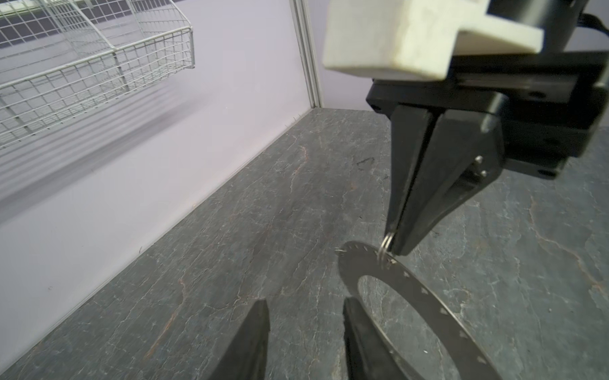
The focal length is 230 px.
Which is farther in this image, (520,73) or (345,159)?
(345,159)

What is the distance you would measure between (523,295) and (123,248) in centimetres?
63.9

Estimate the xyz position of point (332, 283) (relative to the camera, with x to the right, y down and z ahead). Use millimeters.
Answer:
(39, 122, 322)

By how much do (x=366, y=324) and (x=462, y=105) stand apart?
3.93 inches

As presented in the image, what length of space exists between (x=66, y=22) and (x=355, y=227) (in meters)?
0.516

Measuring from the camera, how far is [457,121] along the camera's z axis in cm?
10.6

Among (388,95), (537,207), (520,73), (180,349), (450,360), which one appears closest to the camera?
(520,73)

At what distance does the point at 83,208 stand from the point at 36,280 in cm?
12.2

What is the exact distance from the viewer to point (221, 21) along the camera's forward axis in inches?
20.07

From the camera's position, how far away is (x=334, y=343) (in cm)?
26.9

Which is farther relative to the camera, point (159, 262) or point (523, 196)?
point (159, 262)

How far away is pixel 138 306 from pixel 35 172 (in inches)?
9.90

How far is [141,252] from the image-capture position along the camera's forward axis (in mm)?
454

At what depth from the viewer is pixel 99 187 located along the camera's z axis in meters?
0.407

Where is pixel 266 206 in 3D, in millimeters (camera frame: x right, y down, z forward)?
(-77, 31, 468)

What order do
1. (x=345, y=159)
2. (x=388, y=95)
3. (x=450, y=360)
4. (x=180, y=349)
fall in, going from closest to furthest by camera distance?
(x=388, y=95)
(x=450, y=360)
(x=180, y=349)
(x=345, y=159)

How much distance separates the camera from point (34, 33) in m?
0.304

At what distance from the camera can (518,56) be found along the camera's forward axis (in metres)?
0.096

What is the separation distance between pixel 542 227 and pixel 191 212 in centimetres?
61.1

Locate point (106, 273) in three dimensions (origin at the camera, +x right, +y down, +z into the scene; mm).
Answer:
(-378, 149, 430)

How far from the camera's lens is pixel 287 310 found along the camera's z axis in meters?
0.309

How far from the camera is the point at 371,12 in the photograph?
0.060 m

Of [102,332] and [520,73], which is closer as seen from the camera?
[520,73]
